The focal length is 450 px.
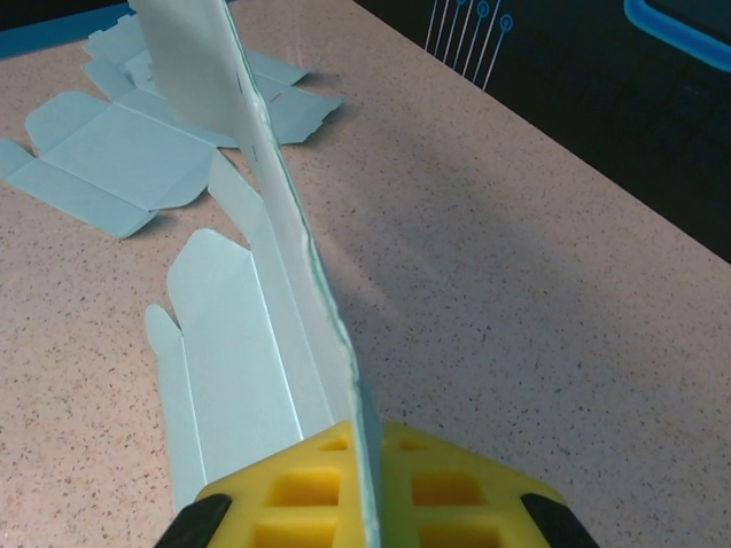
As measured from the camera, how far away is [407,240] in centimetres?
42.7

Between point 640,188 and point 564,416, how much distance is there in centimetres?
28.2

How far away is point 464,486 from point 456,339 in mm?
307

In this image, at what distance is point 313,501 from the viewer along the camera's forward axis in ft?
0.235

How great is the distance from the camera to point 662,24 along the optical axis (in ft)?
1.297

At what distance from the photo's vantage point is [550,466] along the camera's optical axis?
31.8 centimetres

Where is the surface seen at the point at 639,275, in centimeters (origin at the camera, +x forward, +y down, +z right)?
(42.5, 0.2, 26.2)

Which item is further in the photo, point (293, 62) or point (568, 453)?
point (293, 62)

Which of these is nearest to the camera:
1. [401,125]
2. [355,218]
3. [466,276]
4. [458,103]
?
[466,276]

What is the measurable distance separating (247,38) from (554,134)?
42.2 cm

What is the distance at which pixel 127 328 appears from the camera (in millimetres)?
354

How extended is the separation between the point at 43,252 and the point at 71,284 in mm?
47

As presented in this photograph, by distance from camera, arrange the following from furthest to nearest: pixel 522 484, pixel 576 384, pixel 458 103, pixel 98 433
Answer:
pixel 458 103
pixel 576 384
pixel 98 433
pixel 522 484

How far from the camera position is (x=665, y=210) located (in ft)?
1.535

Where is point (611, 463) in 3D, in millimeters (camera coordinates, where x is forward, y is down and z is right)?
(322, 138, 179)

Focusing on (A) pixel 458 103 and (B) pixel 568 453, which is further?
(A) pixel 458 103

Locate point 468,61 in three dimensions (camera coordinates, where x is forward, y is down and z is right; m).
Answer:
(0.578, -0.274, 0.133)

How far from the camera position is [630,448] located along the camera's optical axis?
0.329 m

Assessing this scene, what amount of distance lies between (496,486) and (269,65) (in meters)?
0.601

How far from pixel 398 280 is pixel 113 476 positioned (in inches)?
10.14

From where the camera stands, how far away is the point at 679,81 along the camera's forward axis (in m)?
0.405

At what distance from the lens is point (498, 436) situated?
327 mm

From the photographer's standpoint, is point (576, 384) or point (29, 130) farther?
point (29, 130)
